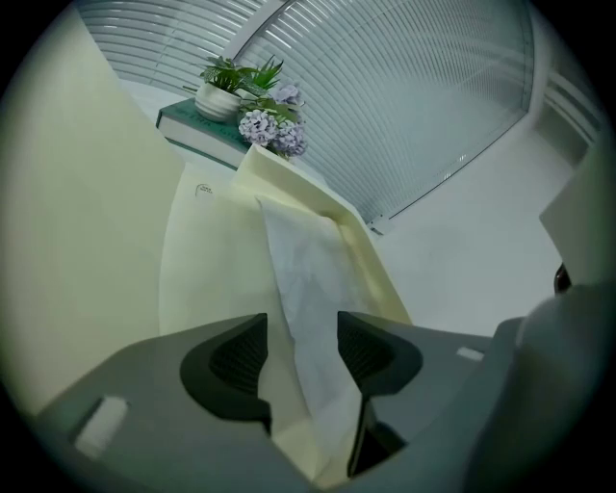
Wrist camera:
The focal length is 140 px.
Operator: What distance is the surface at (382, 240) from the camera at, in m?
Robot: ~1.017 m
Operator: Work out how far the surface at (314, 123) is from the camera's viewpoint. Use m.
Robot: ~0.375 m
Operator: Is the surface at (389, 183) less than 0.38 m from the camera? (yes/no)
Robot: no
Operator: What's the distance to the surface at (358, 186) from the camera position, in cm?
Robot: ~64.2 cm
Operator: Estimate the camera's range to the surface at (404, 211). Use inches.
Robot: ~35.8 in
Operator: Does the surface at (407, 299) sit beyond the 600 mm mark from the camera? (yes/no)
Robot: yes
